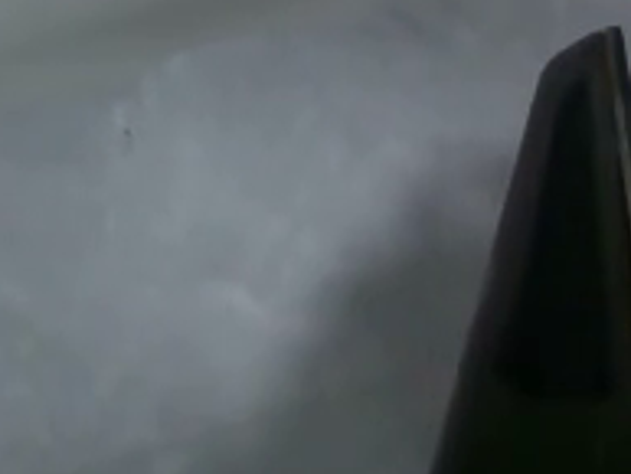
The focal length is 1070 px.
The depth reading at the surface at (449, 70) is 72 centimetres.
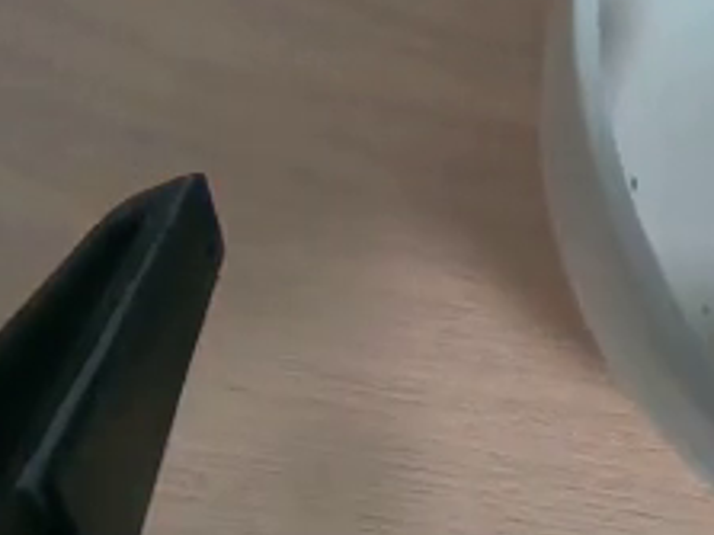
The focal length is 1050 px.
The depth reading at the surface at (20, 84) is 15 centimetres.
